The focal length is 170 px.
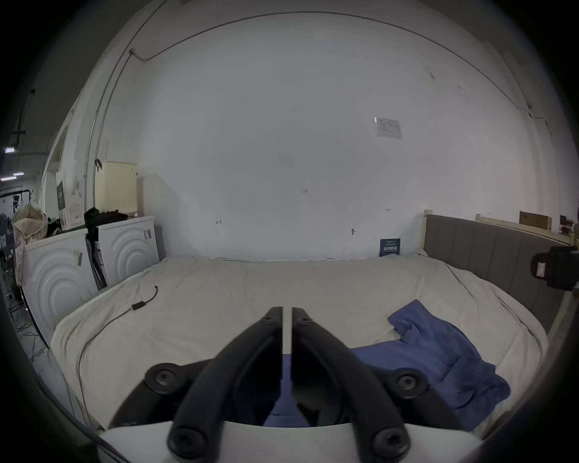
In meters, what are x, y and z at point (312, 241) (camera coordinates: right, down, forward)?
(0.161, 0.061, 1.188)

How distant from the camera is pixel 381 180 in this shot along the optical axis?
42.58 inches

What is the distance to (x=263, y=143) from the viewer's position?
1.10 m

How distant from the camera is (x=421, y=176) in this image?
1041 mm

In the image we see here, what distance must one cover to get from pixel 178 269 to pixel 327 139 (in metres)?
1.30

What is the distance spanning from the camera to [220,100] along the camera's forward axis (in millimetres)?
1053

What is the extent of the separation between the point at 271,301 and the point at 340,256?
718 millimetres

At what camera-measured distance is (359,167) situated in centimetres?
108.0

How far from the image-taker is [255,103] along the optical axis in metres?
1.05

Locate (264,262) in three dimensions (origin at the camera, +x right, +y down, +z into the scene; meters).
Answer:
(-0.165, 0.192, 1.081)

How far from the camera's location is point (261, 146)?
3.637 feet

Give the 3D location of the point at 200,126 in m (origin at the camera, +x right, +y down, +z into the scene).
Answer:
(-0.728, -0.862, 1.105)

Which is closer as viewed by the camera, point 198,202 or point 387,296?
point 387,296

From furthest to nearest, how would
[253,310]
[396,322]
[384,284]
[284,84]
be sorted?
[284,84] → [384,284] → [253,310] → [396,322]

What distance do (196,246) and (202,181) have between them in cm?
52.4

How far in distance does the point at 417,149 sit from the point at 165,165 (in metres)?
2.12

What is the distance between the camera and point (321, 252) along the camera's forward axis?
119.5cm

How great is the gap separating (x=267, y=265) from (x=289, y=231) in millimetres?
303

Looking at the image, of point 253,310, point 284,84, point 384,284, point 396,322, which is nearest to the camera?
point 396,322

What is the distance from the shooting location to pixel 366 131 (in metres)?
1.03

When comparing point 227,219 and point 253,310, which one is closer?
point 253,310

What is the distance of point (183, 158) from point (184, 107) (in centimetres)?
52.1

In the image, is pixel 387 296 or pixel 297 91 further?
pixel 297 91
